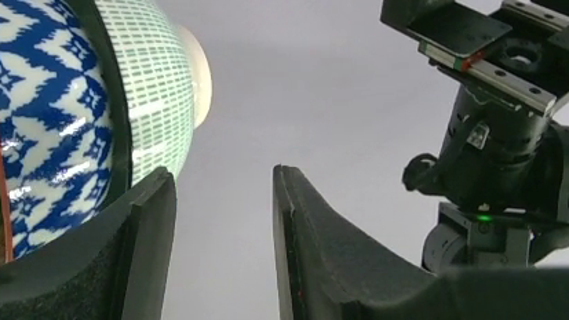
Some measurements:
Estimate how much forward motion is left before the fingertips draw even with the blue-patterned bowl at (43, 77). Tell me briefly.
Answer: Still 2.2 centimeters.
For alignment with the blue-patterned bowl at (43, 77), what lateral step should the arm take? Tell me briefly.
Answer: Should be 5.0 centimeters to the left.
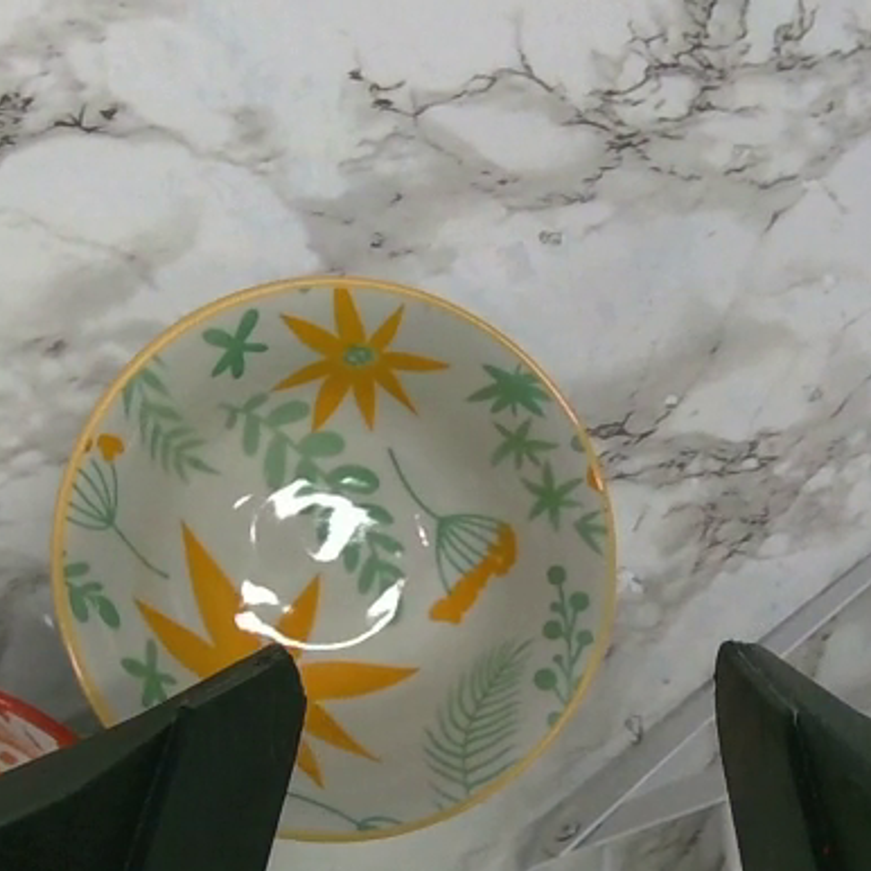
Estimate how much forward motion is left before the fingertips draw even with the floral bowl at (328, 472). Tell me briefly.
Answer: Still 8.3 centimeters.
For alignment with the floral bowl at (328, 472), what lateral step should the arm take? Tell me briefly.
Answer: Should be 5.0 centimeters to the left.
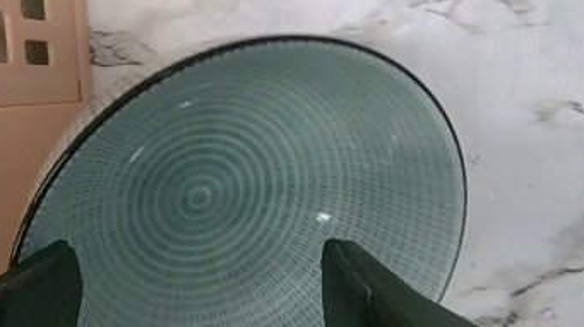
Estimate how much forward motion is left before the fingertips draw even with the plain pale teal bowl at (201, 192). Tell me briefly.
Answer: Still 3.3 centimeters.
